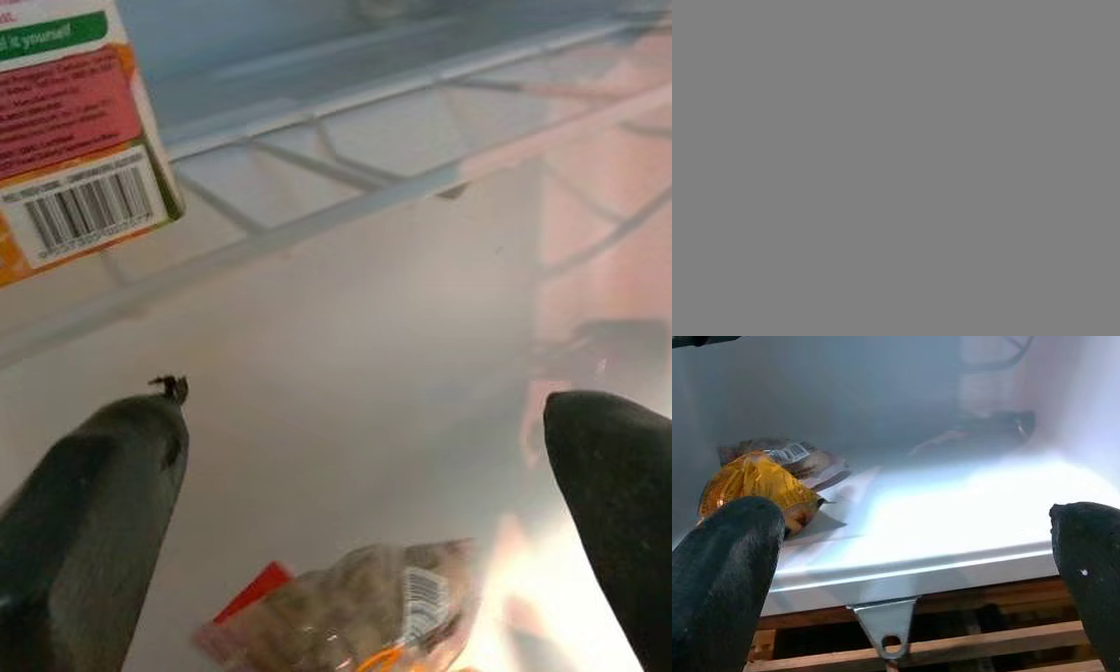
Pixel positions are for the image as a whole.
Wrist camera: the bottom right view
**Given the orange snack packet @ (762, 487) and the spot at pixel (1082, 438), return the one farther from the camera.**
the spot at pixel (1082, 438)

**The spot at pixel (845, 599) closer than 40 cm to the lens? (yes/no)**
yes

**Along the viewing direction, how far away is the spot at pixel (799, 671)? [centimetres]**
approx. 25.5 cm

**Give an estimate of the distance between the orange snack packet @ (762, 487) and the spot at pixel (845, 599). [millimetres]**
approx. 97 mm

